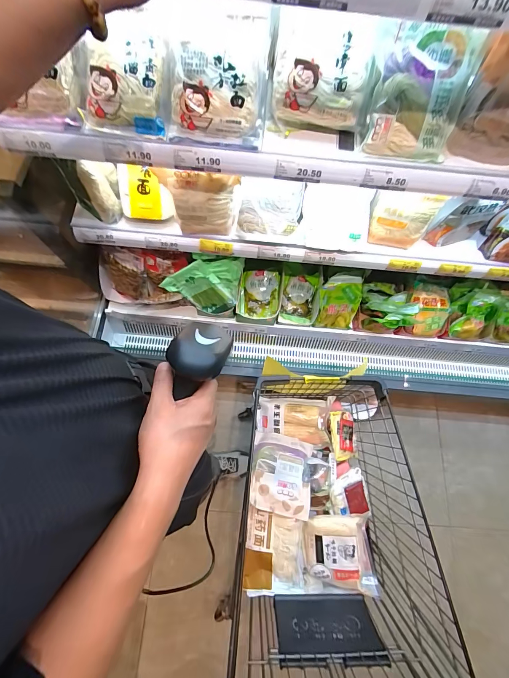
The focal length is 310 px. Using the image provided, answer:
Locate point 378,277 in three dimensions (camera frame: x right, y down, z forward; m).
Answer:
(0.425, -0.212, 1.060)

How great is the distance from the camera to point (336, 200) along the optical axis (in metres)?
0.772

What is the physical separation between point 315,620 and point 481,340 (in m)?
1.008

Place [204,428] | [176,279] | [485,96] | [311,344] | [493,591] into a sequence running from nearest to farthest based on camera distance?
[204,428]
[485,96]
[176,279]
[311,344]
[493,591]

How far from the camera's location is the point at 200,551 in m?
1.200

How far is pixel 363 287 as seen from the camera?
104.2cm

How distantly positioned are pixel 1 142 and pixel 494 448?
2017 mm

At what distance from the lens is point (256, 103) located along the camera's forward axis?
21.43 inches

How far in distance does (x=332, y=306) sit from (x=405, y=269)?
24.3cm

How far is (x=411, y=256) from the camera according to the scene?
0.849 metres

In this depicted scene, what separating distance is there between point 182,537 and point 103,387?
3.908 ft

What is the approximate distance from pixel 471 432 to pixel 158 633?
5.123ft

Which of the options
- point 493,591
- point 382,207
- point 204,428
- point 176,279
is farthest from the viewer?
point 493,591

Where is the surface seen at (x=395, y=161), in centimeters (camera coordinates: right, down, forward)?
(26.2, -33.1, 57.4)

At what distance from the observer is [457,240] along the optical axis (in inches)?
34.13

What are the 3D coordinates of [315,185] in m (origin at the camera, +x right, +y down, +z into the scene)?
(0.150, -0.376, 0.757)

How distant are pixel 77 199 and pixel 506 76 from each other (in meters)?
0.931

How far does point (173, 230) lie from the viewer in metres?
0.847

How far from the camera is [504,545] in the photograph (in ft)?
4.395

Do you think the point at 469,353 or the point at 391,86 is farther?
the point at 469,353

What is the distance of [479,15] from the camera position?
1.210 feet

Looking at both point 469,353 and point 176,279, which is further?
point 469,353

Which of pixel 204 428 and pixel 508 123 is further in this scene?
pixel 508 123
